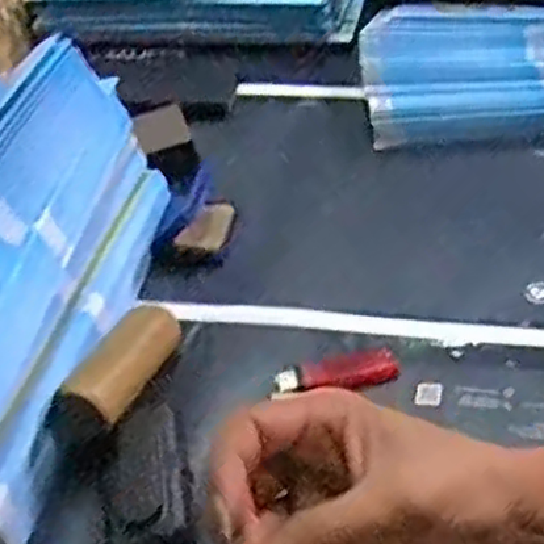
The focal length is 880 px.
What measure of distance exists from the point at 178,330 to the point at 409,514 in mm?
344

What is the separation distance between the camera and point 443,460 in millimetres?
307

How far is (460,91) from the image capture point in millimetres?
754

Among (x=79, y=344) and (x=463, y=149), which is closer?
(x=79, y=344)

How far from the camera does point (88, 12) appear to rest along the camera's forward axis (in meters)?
0.94

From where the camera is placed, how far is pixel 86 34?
94.5cm

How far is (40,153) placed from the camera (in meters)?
0.58

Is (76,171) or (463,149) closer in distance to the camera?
(76,171)

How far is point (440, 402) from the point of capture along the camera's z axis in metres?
0.56

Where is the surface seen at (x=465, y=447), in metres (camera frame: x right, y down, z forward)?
(0.071, 0.065, 0.316)

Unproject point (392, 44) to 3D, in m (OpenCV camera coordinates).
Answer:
(0.111, -0.210, 0.802)

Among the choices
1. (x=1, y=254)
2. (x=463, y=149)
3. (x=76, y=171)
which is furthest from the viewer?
(x=463, y=149)

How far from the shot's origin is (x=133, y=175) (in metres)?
0.69

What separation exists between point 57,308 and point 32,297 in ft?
0.08

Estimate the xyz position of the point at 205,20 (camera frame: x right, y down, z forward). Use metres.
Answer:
(-0.065, -0.255, 0.908)

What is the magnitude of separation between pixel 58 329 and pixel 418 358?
23.4 centimetres

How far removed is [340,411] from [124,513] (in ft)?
0.87

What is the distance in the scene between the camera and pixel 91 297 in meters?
0.61

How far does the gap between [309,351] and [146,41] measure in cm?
46.3

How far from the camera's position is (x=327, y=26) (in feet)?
2.84

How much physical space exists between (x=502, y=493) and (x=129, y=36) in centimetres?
74.1

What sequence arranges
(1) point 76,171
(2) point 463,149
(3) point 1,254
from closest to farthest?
1. (3) point 1,254
2. (1) point 76,171
3. (2) point 463,149
